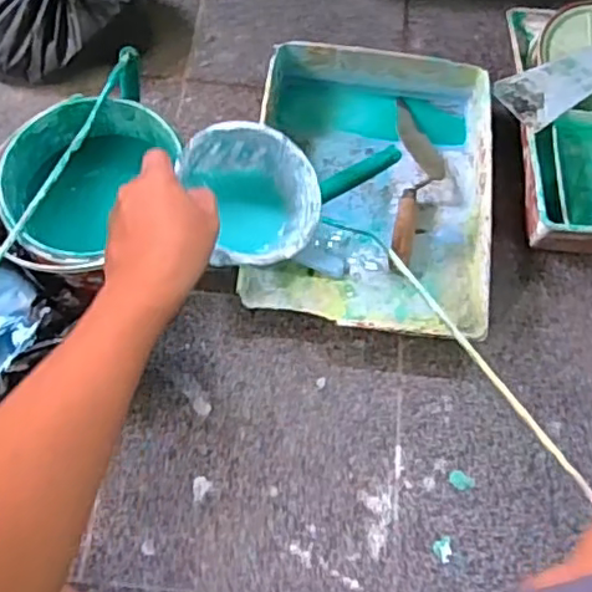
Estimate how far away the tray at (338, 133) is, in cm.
85.9
